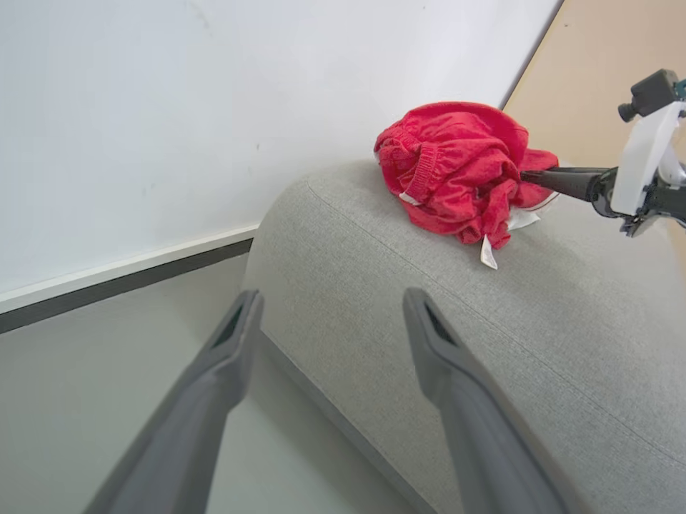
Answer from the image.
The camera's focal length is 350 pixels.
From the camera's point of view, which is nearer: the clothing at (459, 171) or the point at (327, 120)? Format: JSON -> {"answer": "clothing at (459, 171)"}
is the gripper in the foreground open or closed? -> Open.
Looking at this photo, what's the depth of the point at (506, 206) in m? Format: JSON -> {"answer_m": 0.368}
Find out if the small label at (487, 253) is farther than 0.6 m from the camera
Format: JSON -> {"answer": false}
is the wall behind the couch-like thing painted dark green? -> No, the wall is white.
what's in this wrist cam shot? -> A crumpled red garment lies on a grey upholstered surface by a white wall, with another robot gripper at the right touching the cloth and this camera's own gripper fingers in the foreground.
